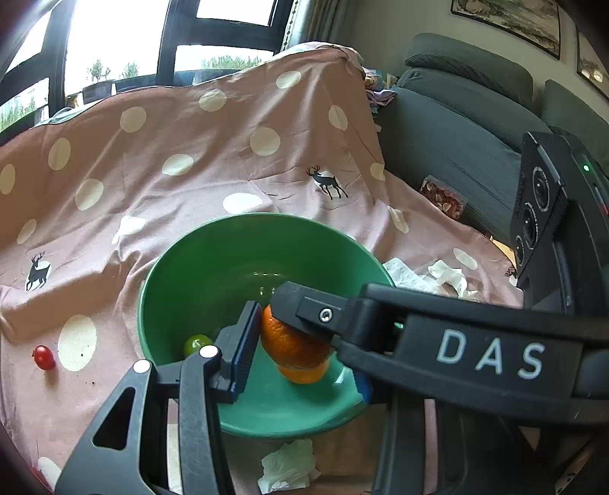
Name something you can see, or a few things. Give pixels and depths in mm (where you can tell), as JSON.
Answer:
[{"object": "grey sofa", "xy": [457, 125], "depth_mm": 524}, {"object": "small green fruit", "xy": [197, 343]}, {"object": "green bowl", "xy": [212, 273], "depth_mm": 221}, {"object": "red cherry tomato", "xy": [44, 356]}, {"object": "held orange", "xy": [288, 343], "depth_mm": 100}, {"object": "snack packet", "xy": [443, 197], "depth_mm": 478}]

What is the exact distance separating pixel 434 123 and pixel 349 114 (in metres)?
0.288

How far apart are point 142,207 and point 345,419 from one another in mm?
388

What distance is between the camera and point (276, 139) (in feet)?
1.556

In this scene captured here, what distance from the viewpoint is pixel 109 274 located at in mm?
194

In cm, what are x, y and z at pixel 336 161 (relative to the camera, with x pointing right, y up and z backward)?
(7.2, 20.0, -50.5)

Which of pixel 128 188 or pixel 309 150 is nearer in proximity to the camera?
pixel 128 188

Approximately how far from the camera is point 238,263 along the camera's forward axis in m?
0.238

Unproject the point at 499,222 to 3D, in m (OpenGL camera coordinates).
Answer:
(0.483, 0.066, -0.428)

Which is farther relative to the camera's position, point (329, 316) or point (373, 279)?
point (373, 279)

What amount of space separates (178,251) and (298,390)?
0.159m

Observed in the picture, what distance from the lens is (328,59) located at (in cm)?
46.2

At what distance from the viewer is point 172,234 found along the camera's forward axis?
29.1 cm

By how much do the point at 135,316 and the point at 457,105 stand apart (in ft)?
3.122

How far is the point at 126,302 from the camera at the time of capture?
177 mm

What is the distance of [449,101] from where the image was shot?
568mm

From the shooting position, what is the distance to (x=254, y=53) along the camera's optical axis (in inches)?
38.15

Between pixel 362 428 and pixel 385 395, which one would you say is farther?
pixel 362 428
